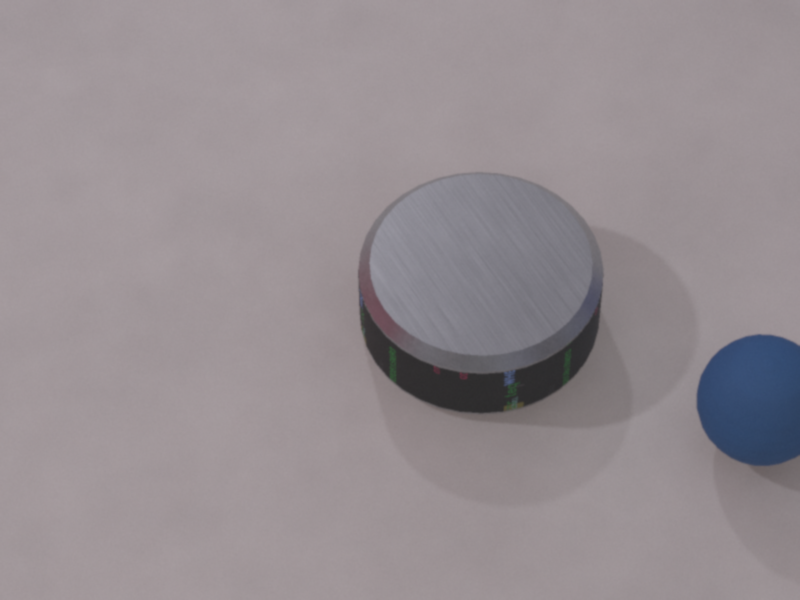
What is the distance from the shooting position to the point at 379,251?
2.994 ft

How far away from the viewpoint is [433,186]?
0.929 m

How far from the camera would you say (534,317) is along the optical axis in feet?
2.941

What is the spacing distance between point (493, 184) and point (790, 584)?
17.5 cm

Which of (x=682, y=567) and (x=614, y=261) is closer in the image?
(x=682, y=567)

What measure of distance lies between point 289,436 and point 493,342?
0.080 meters

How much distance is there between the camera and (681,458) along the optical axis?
2.969 feet

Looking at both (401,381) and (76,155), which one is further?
(76,155)

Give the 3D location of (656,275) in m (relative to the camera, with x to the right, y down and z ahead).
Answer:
(0.092, -0.009, 0.949)

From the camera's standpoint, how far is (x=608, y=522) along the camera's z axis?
2.923ft

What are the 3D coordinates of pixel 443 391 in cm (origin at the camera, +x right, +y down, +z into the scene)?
(1.5, 3.1, 90.3)

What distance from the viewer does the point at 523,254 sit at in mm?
912

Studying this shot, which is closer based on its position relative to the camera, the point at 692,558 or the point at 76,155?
the point at 692,558

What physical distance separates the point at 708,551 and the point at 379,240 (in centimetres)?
15.6

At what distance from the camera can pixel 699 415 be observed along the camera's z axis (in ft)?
2.920

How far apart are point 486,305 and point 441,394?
0.035 metres

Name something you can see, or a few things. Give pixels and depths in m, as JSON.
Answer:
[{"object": "can", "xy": [480, 292], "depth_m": 0.903}]

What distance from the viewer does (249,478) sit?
0.902 m
